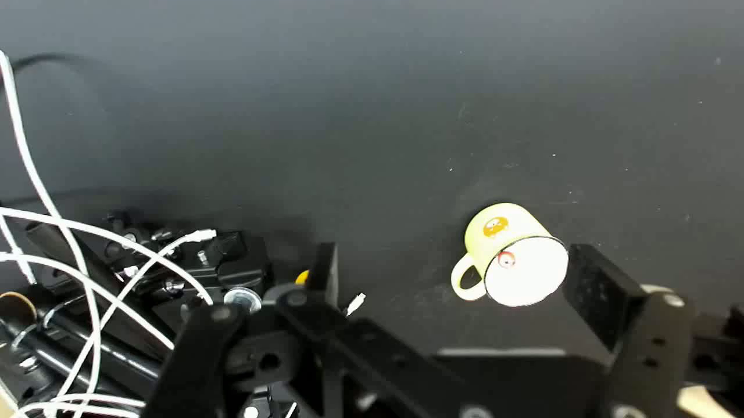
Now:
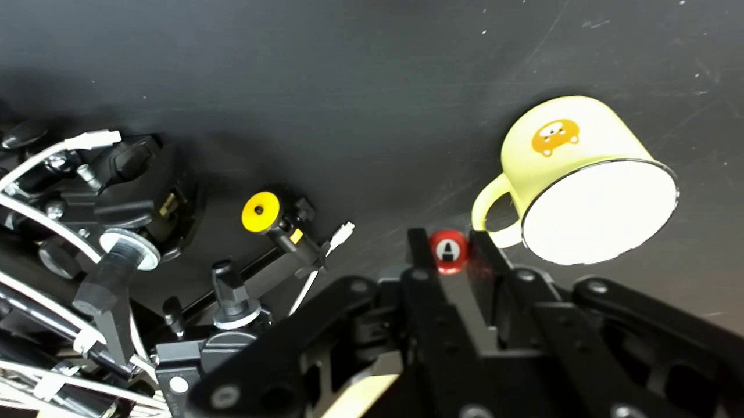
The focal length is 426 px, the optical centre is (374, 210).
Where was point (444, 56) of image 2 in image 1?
[428, 182]
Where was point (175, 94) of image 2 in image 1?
[259, 205]
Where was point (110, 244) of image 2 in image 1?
[231, 297]
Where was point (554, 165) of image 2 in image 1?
[497, 243]
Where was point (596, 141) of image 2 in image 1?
[518, 228]
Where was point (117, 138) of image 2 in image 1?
[214, 234]
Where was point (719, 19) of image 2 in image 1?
[574, 163]
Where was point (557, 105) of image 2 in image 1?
[494, 209]
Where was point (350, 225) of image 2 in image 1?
[362, 295]
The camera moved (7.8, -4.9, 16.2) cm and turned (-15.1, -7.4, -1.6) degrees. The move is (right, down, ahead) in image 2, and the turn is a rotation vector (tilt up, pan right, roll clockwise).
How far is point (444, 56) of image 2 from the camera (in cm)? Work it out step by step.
Same point in image 1: (428, 182)
Lens distortion: small
With the camera's turn undone = (428, 182) rotated by (15.1, 7.4, 1.6) degrees = (493, 64)
Shift in x = 493 - 444 = 49 px
Pixels from centre = 493 - 374 = 119 px
Depth = (focal length · move right - pixels from centre · move ahead) / shift = (426 · 7.8 - 119 · 16.2) / 49 = (3322.8 - 1927.8) / 49 = 1395 / 49 = 28.5 cm
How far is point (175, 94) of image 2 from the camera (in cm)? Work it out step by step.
Same point in image 1: (259, 205)
Lens distortion: small
With the camera's turn undone = (259, 205) rotated by (15.1, 7.4, 1.6) degrees = (315, 89)
Shift in x = 315 - 175 = 140 px
Pixels from centre = 315 - 374 = -59 px
Depth = (focal length · move right - pixels from centre · move ahead) / shift = (426 · 7.8 - (-59) · 16.2) / 140 = (3322.8 - (-955.8)) / 140 = 4278.6 / 140 = 30.6 cm
